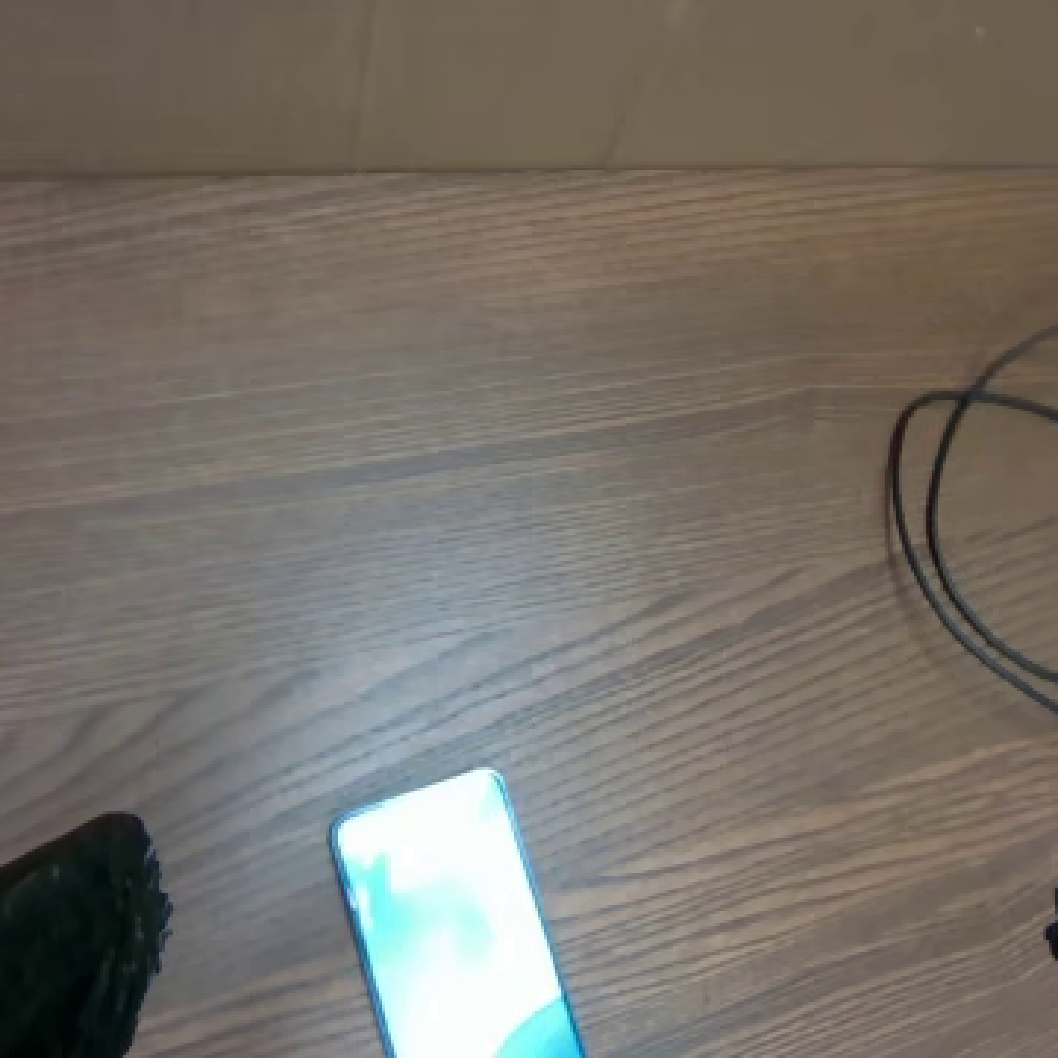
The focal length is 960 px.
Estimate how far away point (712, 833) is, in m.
0.461
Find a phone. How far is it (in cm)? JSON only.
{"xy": [427, 847], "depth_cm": 40.9}
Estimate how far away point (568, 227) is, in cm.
54.5
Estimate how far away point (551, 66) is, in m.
0.479
